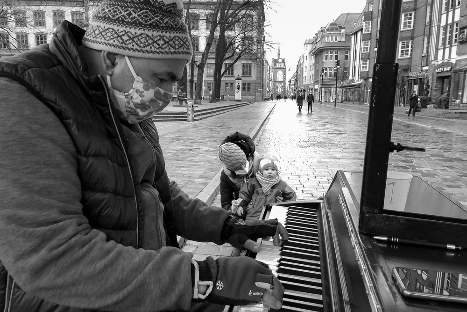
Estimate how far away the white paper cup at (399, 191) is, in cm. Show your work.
Edges: (400, 171), (395, 210)
Real size ≈ 20.2 cm
Apparent size = √((400 − 395)² + (210 − 171)²) = 39 px
Focal length ≈ 340 px
Depth = focal length × real size ÷ apparent size = 340 × 20.2 ÷ 39 = 176.1 cm
